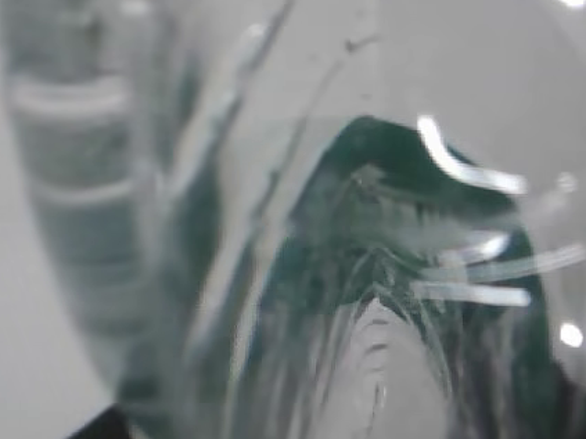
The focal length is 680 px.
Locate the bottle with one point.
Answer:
(365,218)

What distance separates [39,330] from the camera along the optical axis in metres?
0.35

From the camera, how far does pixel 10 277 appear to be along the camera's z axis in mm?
328

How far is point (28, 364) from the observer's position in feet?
1.15

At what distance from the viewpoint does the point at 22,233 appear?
330 mm

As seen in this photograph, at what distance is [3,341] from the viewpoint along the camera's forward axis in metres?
0.33

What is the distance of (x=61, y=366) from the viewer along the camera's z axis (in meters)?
0.38
